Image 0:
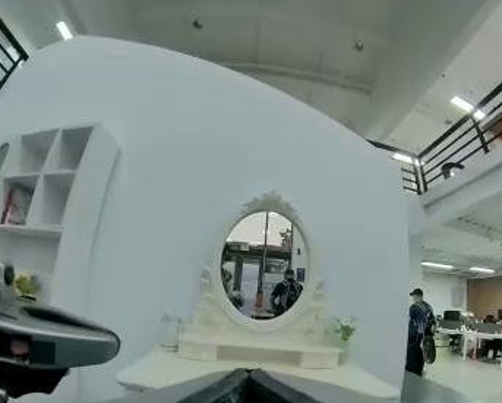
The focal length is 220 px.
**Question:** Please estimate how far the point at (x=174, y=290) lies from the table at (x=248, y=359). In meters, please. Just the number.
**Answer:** 0.50

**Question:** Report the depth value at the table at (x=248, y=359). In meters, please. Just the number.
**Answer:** 0.83

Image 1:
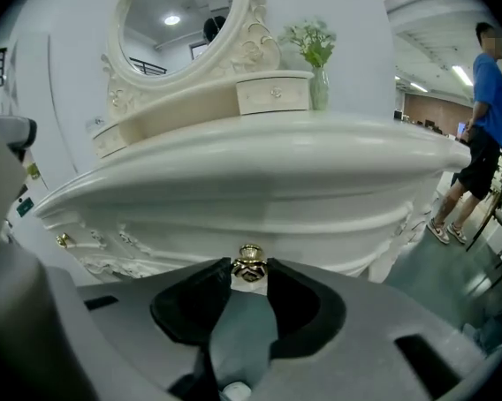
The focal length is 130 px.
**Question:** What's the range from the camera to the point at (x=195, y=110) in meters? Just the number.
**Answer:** 0.34

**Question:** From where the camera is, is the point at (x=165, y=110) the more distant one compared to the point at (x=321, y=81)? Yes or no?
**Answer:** Yes

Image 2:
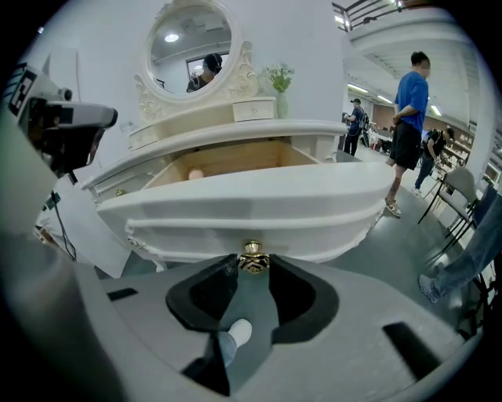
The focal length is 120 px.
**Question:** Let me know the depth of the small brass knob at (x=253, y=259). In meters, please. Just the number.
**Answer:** 0.10

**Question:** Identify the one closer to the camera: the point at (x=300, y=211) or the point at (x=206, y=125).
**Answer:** point at (x=300, y=211)

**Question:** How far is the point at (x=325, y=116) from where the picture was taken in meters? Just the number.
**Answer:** 0.58

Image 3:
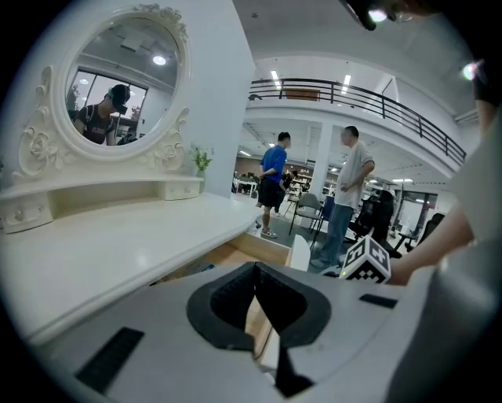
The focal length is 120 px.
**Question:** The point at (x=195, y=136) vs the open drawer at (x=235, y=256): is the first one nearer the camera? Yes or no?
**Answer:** No

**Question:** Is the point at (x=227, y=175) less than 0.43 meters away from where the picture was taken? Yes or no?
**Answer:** No

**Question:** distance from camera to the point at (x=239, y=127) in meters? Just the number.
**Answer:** 0.94

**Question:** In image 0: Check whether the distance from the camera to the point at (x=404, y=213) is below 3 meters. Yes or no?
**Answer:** Yes

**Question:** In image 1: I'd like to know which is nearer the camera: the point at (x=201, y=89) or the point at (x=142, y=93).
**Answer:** point at (x=201, y=89)

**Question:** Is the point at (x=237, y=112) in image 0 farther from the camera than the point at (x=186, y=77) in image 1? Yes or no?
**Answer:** Yes

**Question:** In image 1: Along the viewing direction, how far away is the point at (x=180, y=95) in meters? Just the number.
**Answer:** 0.25

